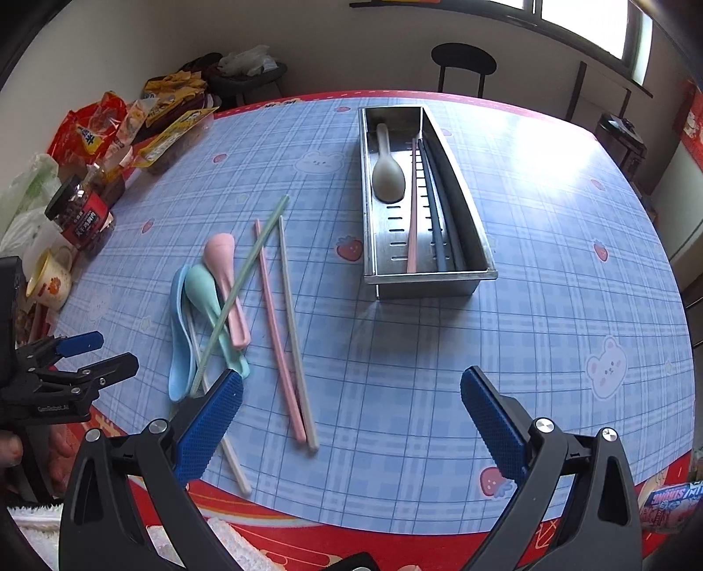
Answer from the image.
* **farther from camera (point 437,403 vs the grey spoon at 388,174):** grey spoon at 388,174
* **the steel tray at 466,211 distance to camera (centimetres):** 21
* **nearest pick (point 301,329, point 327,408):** point 327,408
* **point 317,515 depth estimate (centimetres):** 15
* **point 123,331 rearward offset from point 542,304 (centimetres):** 4
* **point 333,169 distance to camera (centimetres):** 31
